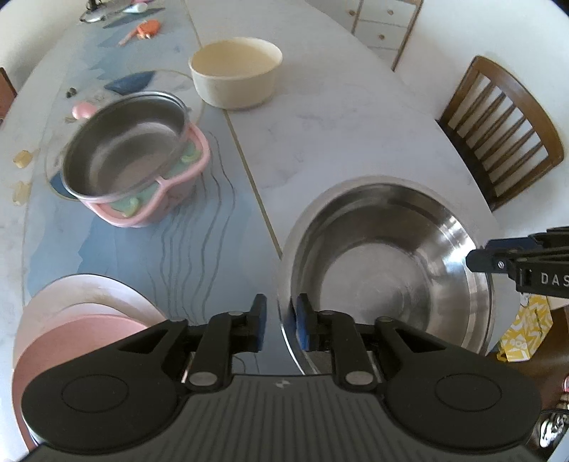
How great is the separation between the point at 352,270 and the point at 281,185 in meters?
0.111

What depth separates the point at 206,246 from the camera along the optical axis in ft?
0.760

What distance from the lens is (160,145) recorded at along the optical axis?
23.5 centimetres

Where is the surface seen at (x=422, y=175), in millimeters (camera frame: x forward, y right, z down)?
(286, 172, -76)

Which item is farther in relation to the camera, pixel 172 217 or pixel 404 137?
pixel 404 137

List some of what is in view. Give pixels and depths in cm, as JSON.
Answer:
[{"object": "blue patterned mat", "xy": [185, 248], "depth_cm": 22.9}, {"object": "large steel bowl", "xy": [384, 269], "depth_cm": 21.3}, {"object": "smaller steel bowl", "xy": [124, 149], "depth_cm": 22.9}, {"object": "cream bowl", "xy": [236, 71], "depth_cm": 31.3}, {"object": "wooden chair", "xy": [498, 135], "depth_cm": 66.0}, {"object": "pink bowl", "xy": [156, 206], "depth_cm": 17.4}]

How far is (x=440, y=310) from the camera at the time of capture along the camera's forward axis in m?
0.197

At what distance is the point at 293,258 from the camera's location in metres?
0.160

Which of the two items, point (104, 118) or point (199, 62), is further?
point (199, 62)

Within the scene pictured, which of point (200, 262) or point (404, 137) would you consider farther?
point (404, 137)

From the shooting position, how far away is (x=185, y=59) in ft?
1.146

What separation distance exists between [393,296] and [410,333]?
0.445ft

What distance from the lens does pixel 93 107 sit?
8.11 inches

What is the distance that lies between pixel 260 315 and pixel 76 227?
0.244 metres

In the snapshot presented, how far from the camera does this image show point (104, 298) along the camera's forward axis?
17.7 centimetres

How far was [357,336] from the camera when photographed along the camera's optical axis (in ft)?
0.270

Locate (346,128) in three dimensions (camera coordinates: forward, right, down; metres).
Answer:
(0.304, 0.081, -0.135)

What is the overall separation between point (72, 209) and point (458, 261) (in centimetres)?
39.5
